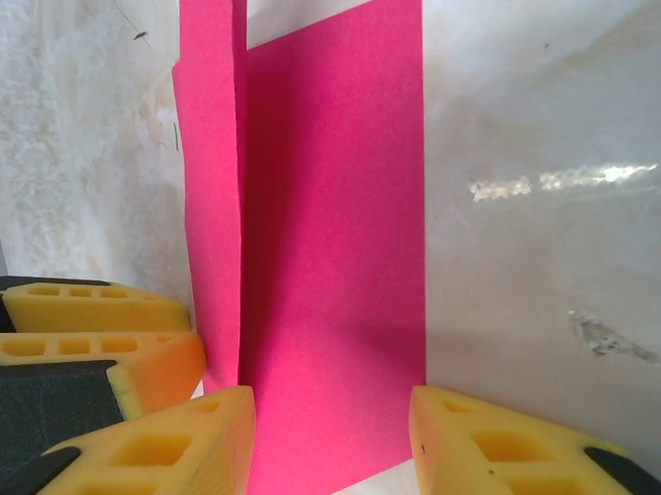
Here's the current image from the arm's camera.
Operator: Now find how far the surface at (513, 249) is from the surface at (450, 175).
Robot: 18 mm
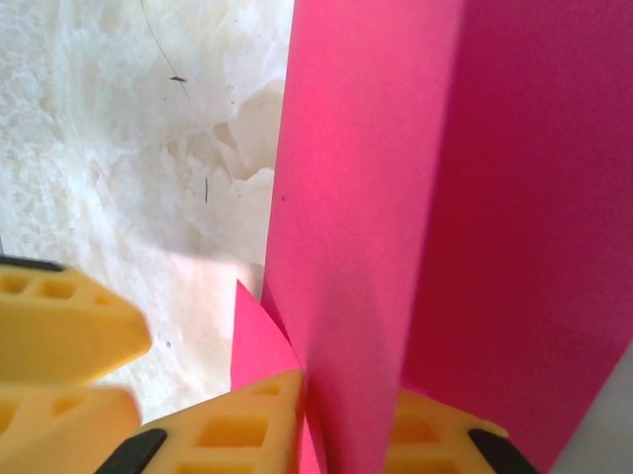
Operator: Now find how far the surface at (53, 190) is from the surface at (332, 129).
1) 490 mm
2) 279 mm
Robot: 2) 279 mm
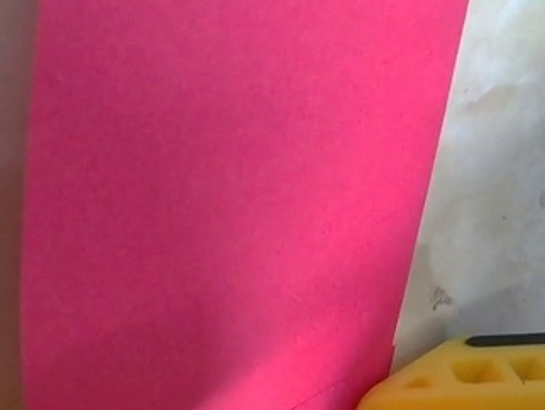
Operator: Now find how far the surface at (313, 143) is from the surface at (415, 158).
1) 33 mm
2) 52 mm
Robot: 1) 33 mm
